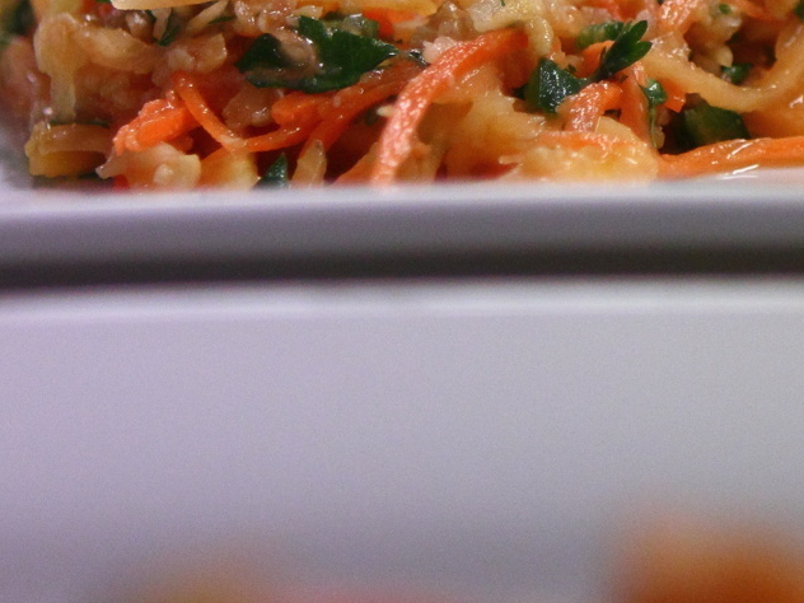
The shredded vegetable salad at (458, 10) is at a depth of 260 mm.
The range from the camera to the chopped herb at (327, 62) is 255 mm.
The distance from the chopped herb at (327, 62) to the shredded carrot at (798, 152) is 58 mm.
